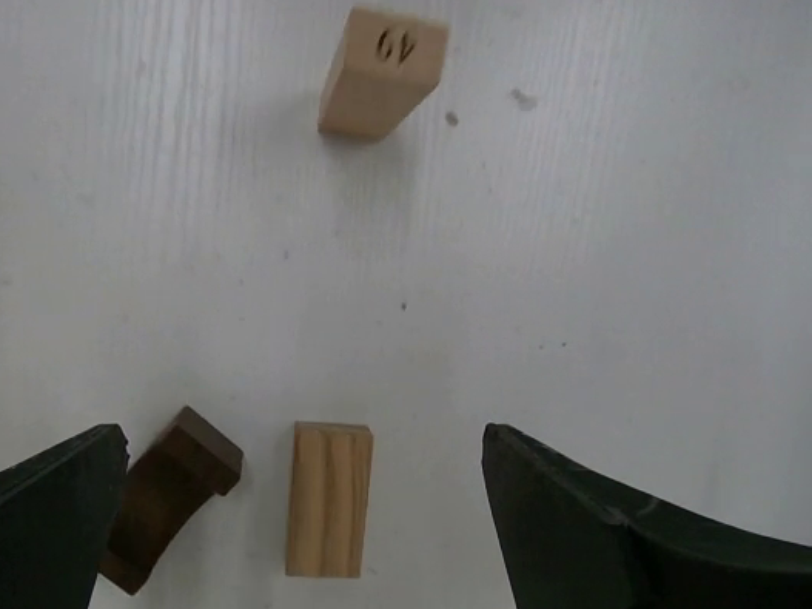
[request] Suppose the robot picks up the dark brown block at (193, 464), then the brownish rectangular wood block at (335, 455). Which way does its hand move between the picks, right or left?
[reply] Right
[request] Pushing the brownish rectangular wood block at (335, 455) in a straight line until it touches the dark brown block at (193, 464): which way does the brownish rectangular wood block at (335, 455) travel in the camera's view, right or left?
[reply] Left
